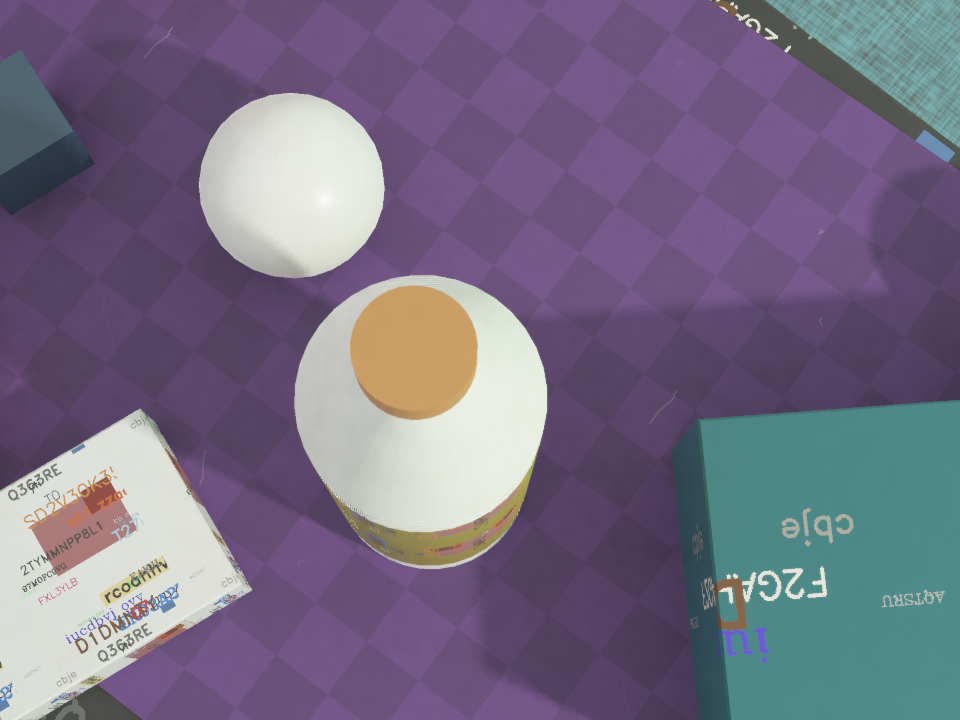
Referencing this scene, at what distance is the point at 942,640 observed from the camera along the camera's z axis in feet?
1.722

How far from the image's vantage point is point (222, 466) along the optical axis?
60.4 cm

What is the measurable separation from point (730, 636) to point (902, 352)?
148 millimetres

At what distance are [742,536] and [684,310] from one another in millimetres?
114

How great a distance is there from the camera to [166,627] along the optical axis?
0.563 metres

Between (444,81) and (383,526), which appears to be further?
(444,81)

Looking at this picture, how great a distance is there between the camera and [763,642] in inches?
20.64

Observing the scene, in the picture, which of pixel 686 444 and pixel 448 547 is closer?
pixel 448 547

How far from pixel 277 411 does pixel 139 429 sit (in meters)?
0.054

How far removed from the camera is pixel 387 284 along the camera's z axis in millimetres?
459

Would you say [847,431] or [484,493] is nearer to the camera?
[484,493]

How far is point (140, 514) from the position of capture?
570mm

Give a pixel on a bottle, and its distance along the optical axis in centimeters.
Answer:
(423, 417), 40.2 centimeters

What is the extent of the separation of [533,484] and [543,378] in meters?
0.151

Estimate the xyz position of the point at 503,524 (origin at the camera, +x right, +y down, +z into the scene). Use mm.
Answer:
(8, 53, 548)

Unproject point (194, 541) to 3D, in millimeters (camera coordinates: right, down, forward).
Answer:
(-96, 61, 569)

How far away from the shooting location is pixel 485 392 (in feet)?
1.394

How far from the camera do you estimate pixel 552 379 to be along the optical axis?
612 millimetres
